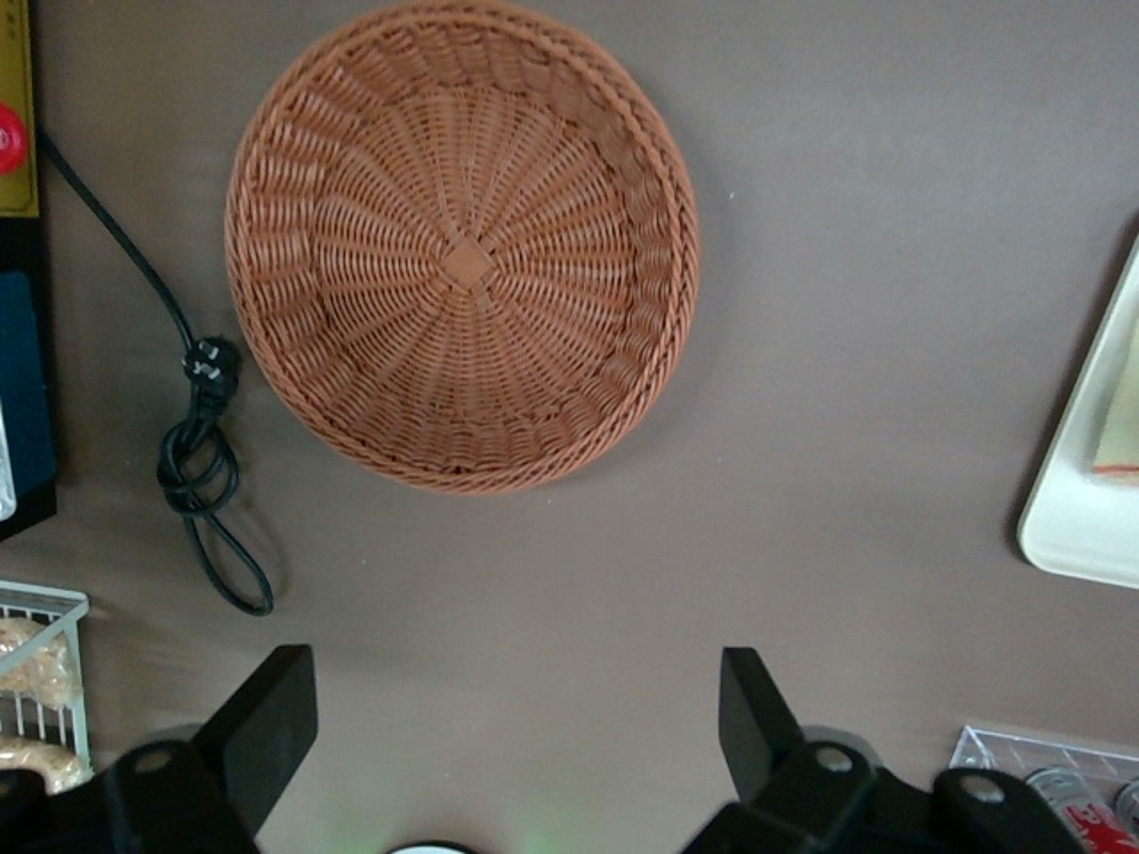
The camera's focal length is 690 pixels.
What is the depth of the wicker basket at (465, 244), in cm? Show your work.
Physical span ≈ 28.7 cm
Edges: (228, 246), (696, 246)
Span in the image = 696 - 228 = 468 px
Depth = focal length * physical span / span in the image = 690 * 28.7 / 468 = 42.3 cm
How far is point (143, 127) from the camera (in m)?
0.46
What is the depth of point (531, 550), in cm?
53.0
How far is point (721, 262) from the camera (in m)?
0.45
